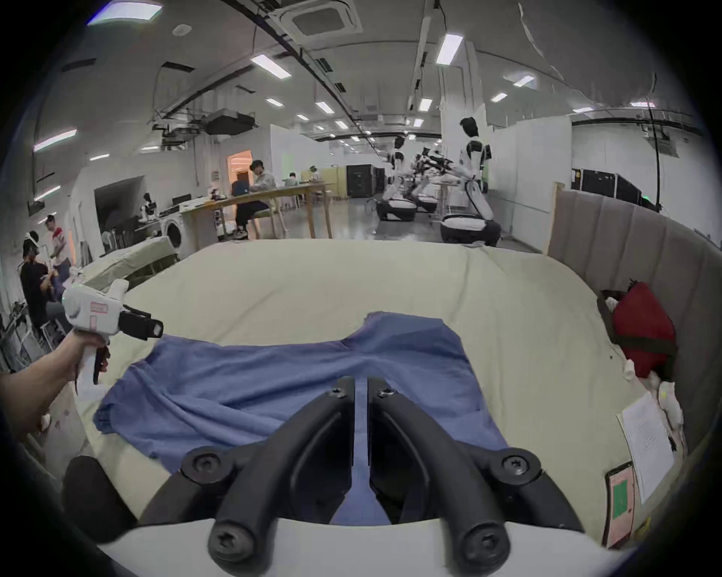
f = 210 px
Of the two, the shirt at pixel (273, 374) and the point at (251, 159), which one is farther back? point at (251, 159)
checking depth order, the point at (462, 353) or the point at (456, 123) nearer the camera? point at (462, 353)
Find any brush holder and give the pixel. brush holder not found
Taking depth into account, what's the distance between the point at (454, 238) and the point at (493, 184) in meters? 1.73
